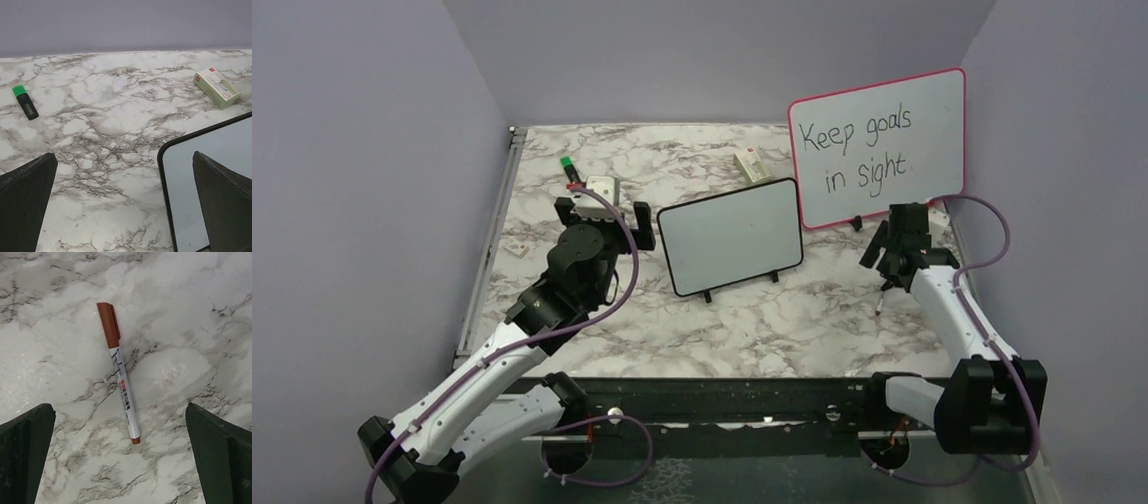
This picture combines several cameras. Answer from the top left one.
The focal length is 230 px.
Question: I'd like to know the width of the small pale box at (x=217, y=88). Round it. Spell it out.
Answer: six centimetres

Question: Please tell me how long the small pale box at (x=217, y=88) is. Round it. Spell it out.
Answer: eleven centimetres

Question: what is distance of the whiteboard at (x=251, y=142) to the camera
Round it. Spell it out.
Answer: thirty-two centimetres

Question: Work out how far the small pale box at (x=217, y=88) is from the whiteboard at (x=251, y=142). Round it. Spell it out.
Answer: twenty-six centimetres

